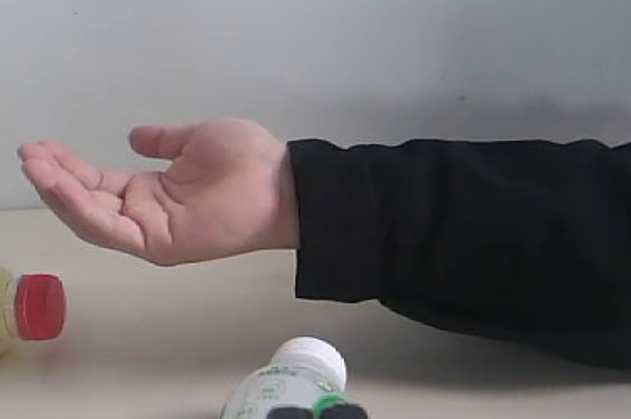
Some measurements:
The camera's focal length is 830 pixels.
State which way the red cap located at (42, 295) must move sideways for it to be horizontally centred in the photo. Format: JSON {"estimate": "right"}
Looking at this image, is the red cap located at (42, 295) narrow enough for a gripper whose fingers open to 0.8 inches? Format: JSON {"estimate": false}
